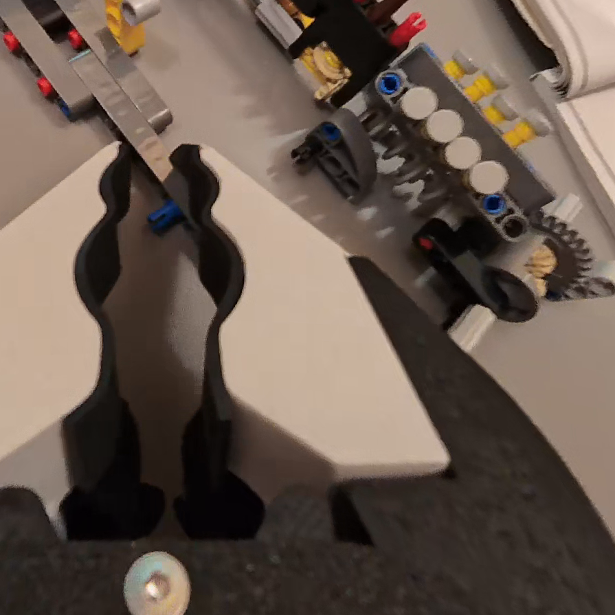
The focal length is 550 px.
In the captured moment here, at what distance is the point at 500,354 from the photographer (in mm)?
192

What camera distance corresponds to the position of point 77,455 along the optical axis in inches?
2.75

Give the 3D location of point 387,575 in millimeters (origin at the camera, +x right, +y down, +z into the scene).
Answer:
(6, 23, 59)

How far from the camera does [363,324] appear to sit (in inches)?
3.48

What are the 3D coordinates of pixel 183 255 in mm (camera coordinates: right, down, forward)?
(-35, -15, 149)

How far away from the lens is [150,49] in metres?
0.150

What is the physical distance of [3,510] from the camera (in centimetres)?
5.7

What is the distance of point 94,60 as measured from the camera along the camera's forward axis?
0.135m

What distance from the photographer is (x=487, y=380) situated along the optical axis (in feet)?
0.279

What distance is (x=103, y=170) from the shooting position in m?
0.108

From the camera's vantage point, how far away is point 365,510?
6.8cm
